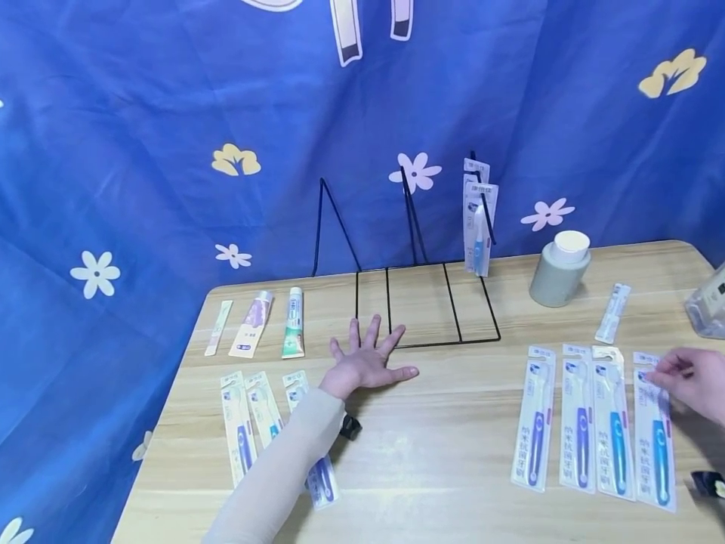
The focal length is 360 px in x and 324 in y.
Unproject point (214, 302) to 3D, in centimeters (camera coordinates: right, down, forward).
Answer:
(-32.9, 7.5, 78.4)

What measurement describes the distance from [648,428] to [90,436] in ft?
2.640

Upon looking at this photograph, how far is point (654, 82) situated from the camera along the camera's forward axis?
0.468 m

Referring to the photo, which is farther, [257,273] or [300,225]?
[257,273]

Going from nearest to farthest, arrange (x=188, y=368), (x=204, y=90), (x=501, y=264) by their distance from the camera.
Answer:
(x=204, y=90) < (x=188, y=368) < (x=501, y=264)

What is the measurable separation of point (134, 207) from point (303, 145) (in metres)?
0.297

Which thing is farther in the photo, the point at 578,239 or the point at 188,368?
the point at 188,368

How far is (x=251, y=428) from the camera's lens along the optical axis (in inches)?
22.75

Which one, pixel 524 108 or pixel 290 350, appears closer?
pixel 524 108

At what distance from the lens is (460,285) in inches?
28.38

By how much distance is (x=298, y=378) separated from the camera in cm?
63.1

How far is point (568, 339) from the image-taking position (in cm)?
61.2

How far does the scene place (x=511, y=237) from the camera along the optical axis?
71.5cm

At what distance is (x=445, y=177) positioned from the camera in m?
0.576

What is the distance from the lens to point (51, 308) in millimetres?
470

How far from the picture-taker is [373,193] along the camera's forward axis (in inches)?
24.15

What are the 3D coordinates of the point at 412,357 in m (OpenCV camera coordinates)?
(0.087, 0.166, 0.624)

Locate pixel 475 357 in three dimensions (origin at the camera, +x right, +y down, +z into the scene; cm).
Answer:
(19.1, 16.0, 61.0)

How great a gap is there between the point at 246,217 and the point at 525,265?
55.9cm

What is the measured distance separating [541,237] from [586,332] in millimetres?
214

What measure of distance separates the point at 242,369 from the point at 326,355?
0.525ft

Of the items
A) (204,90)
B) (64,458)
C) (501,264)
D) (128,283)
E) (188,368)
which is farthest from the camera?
(501,264)

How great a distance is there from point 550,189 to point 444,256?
0.230 meters
